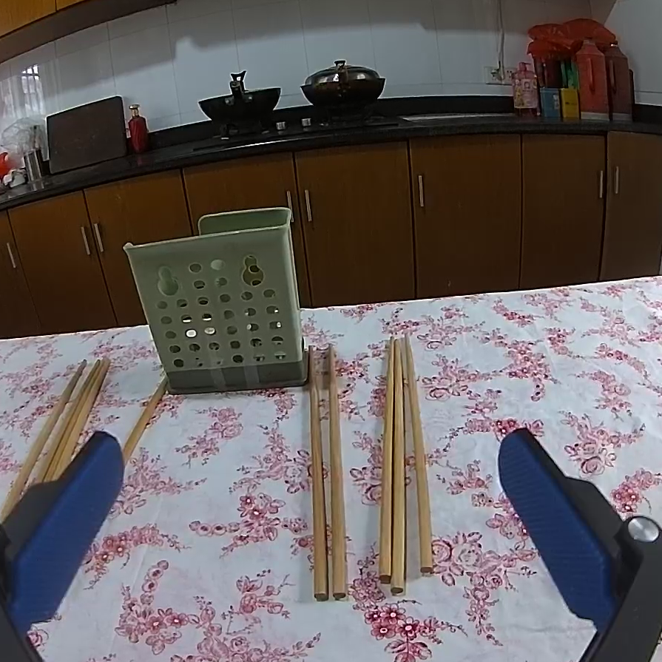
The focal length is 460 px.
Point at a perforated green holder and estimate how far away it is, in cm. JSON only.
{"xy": [217, 293], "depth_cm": 36.0}
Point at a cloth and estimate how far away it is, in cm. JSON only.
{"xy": [188, 640], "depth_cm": 18.6}
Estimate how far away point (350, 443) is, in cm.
32.4
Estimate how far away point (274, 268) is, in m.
0.35
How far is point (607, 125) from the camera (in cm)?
138.6
